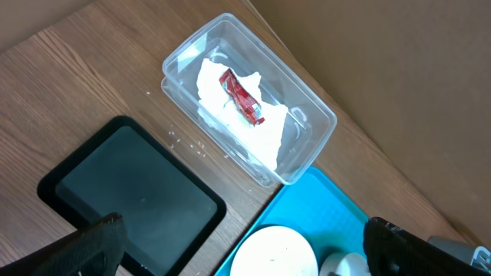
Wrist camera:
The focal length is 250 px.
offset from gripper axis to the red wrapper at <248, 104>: 0.1 in to the right and 3.8 in down.
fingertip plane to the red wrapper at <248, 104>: 17.2 in.
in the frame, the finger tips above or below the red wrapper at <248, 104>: Below.
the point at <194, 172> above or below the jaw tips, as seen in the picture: Above.
